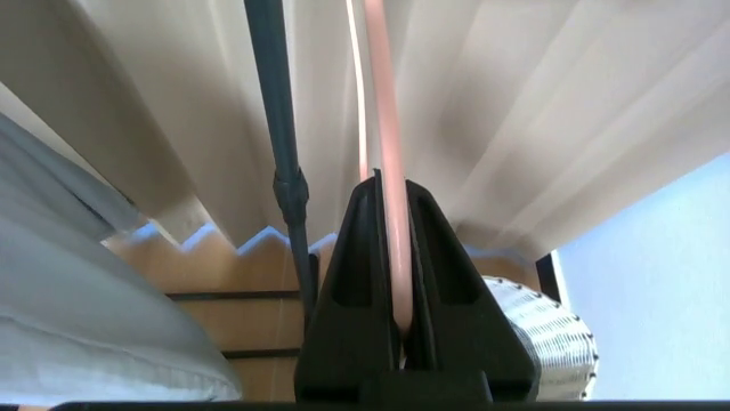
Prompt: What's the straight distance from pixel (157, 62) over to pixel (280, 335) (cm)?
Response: Around 77.2 cm, point to point.

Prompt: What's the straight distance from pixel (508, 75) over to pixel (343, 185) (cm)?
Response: Around 43.8 cm, point to point.

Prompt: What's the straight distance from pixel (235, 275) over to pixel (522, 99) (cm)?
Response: Around 88.3 cm, point to point.

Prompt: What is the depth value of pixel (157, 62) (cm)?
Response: I'd say 50.0 cm.

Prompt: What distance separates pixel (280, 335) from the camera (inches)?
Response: That's 40.7 in.

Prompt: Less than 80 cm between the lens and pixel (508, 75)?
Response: yep

